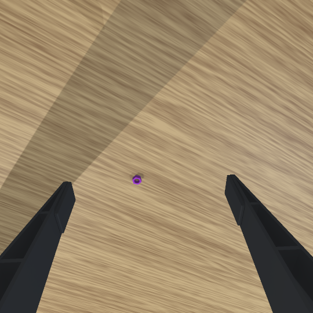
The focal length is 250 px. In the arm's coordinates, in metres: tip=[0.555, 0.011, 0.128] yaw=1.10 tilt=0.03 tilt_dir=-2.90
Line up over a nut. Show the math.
Nut: at (136, 177)
Going straight down, the gripper lands at: (150, 117)
Error right in the picture ≈ -0.019 m
Error up in the picture ≈ -0.073 m
Picture right, in the arm's axes = (cos(yaw), sin(yaw)) = (cos(1.10), sin(1.10)) = (0.454, 0.891)
Picture up, in the arm's axes = (-sin(yaw), cos(yaw)) = (-0.891, 0.454)
Move = error right × picture right + error up × picture up = -0.019 × (0.454, 0.891) + (-0.073) × (-0.891, 0.454) = (0.056, -0.050) m
Target = tip + move = (0.555, 0.011) + (0.056, -0.050) = (0.611, -0.039) m
Length of the move = √(0.056² + (-0.050)²) = 0.075 m
Lined up already (within 0.02 m)? 0.075 ≥ 0.02, so no
